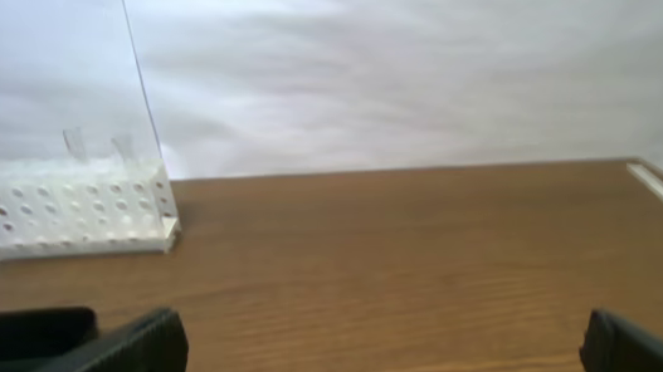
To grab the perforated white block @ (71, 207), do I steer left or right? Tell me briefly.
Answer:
Going by the photo, left.
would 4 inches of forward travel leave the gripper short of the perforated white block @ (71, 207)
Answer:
Yes
